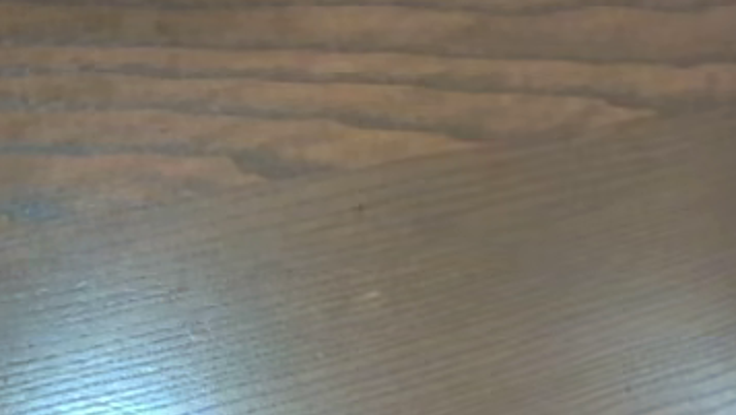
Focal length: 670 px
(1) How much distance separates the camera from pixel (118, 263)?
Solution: 22.6 cm.
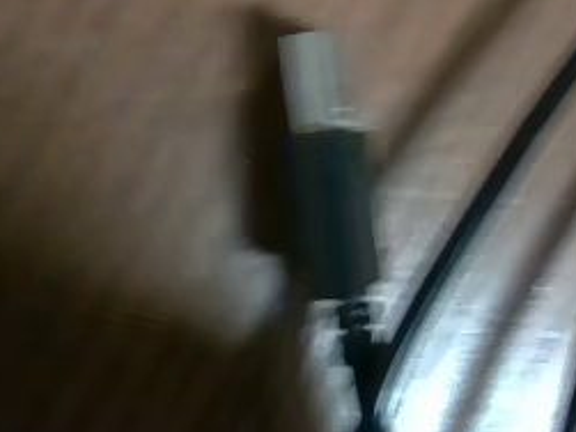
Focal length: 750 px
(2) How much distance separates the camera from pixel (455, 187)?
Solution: 11.4 cm.
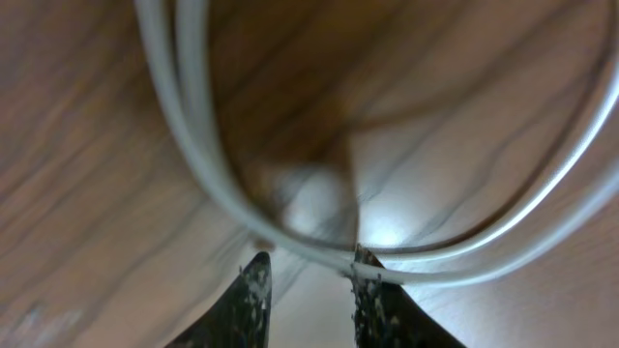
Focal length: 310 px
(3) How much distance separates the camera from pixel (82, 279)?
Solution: 11.2 cm.
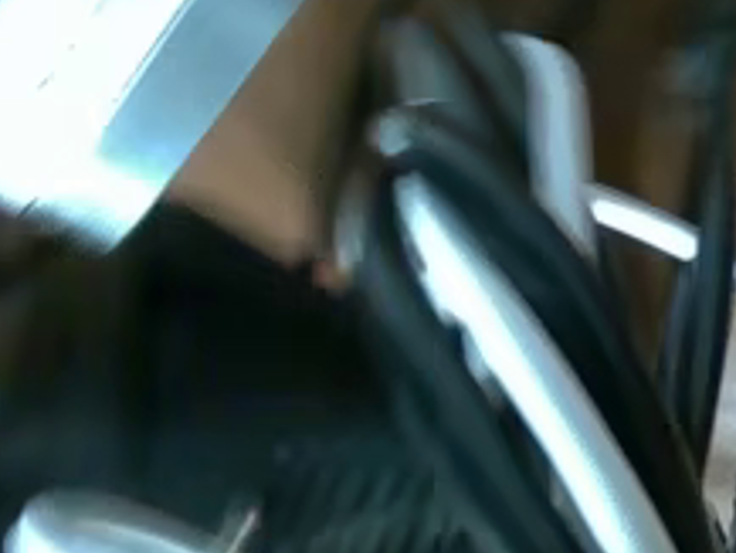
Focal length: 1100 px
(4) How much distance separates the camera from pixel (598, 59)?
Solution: 19.1 cm.
